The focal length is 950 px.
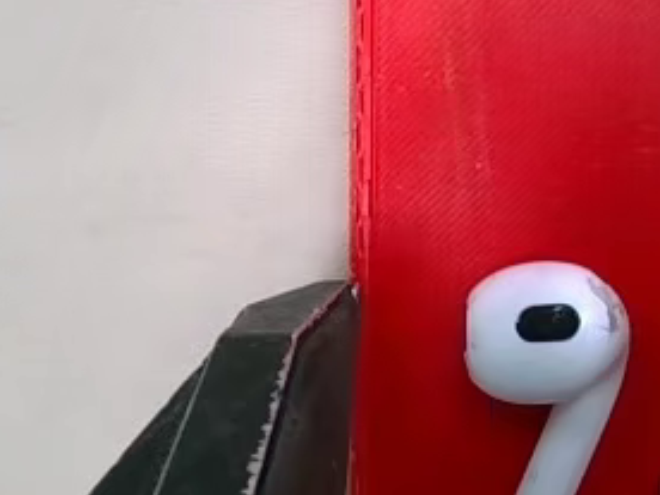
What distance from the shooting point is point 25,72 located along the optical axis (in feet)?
0.359

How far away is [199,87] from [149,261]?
20mm

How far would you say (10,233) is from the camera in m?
0.111

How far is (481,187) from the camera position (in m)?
0.101

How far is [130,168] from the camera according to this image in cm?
10.9

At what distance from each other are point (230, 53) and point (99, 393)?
4.1 centimetres

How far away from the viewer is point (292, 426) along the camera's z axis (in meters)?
0.072

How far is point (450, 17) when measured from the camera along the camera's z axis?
100 millimetres

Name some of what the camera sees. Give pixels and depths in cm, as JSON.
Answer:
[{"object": "earbuds", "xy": [548, 352], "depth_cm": 9.2}]

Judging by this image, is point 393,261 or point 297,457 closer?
point 297,457

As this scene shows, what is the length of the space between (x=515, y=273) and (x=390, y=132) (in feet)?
0.066

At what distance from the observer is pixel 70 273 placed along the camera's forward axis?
0.111m

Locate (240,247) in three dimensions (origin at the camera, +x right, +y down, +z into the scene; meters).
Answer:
(-0.010, 0.000, 0.108)

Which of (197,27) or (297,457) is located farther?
(197,27)

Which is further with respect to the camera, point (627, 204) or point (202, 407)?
point (627, 204)

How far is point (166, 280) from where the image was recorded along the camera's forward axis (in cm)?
11.0

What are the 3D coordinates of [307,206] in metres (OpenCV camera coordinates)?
(-0.002, -0.004, 0.106)

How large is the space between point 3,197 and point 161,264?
0.061 feet
